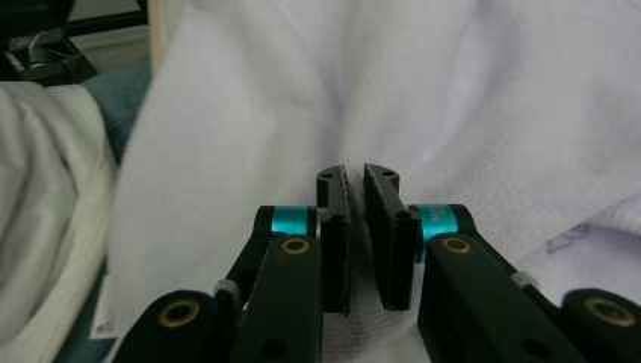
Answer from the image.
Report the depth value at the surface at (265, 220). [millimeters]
87 mm from the camera.

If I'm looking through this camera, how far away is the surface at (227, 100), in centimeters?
The camera is 18.4 cm from the surface at (227, 100).

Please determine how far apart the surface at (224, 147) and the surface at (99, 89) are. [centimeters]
approx 21.7 cm

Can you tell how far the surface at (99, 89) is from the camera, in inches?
About 12.1 in.

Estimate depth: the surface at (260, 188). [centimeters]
Estimated at 16.3 cm.

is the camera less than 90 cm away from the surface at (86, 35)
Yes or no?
no

